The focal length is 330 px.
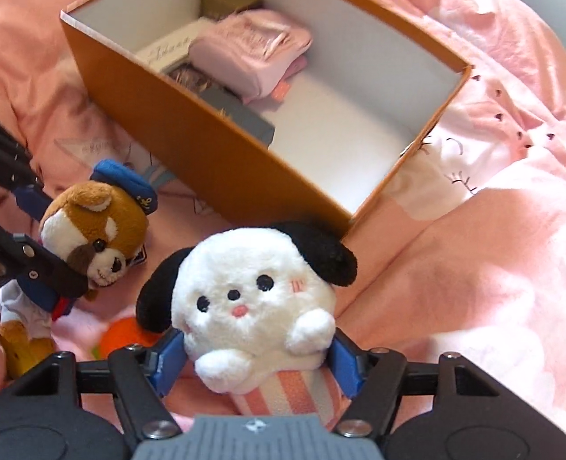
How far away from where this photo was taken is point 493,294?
0.603 feet

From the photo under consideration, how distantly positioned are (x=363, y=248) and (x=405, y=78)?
17.6cm

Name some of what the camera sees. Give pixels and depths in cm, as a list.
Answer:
- pink bedding (506, 289): 18.1 cm
- pink pouch (255, 52): 27.1 cm
- open orange box (219, 151): 18.3 cm
- white box (169, 47): 29.4 cm
- white dog (252, 297): 11.4 cm

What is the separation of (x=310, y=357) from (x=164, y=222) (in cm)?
17.8

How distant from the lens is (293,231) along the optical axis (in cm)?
13.8

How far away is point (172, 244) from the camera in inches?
9.40

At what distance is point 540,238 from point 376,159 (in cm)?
17.3

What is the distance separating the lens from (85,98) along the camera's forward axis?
0.915 feet

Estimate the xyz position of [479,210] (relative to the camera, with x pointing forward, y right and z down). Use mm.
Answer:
(251, 171, -20)

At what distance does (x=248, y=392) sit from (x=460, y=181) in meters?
0.313

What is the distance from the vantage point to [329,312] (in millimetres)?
124

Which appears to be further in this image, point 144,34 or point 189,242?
point 144,34

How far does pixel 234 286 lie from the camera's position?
11.5 centimetres

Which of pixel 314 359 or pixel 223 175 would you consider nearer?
pixel 314 359

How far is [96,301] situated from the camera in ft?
0.682

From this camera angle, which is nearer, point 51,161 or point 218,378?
point 218,378

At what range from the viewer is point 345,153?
12.00 inches

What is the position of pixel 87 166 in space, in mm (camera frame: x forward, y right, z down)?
(261, -176, -61)
